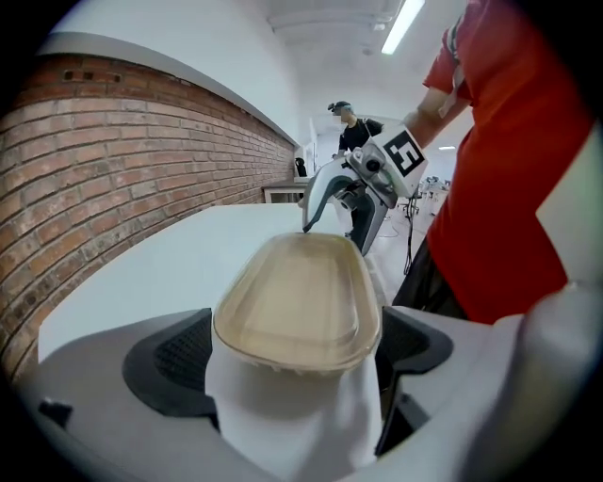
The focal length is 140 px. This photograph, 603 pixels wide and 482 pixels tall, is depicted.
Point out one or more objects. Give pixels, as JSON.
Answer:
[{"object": "brick wall", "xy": [103, 169]}, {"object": "lid", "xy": [292, 296]}]

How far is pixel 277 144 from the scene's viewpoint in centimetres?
177.7

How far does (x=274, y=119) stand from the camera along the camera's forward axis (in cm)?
122.9

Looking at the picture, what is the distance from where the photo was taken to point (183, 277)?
0.20 meters

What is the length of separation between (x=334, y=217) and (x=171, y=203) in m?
0.70

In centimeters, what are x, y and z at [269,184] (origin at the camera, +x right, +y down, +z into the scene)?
(-35.8, -64.9, 152.7)

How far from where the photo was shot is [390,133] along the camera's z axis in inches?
5.65

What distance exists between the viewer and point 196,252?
267 millimetres

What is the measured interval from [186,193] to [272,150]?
1441mm

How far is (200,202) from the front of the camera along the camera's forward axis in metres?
0.68

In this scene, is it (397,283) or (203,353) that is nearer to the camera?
(203,353)

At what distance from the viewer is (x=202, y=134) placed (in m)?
0.59

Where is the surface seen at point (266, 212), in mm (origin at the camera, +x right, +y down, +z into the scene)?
(-131, -111, 512)

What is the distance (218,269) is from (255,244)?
0.10 metres

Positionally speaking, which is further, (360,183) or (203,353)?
(360,183)

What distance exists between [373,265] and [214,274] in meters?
1.59

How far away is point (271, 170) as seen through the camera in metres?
1.69

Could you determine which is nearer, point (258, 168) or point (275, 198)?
point (258, 168)
